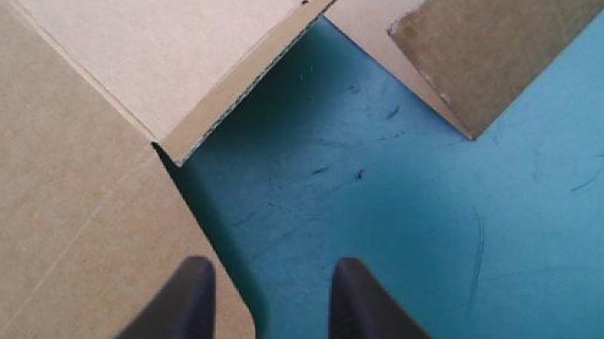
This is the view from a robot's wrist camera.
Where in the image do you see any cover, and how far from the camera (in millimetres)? column 510, row 18, 226 mm
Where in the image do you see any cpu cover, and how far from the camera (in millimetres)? Not in the image
